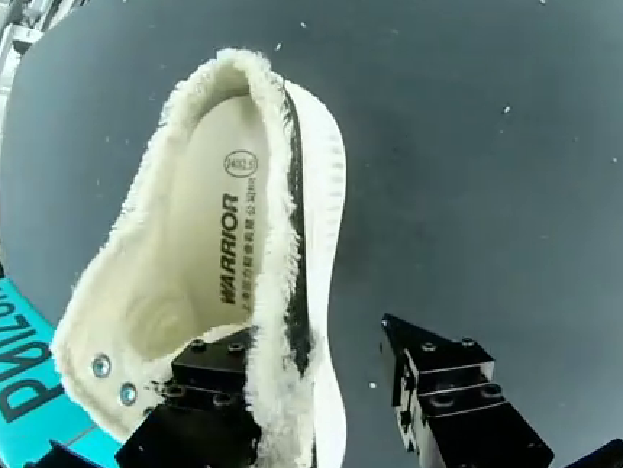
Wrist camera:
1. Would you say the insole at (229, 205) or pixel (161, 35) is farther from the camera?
Pixel (161, 35)
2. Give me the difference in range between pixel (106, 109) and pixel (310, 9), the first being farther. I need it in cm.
5.2 cm
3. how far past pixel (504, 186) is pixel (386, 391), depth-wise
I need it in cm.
3.0 cm
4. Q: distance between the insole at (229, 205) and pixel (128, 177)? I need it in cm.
11.4 cm
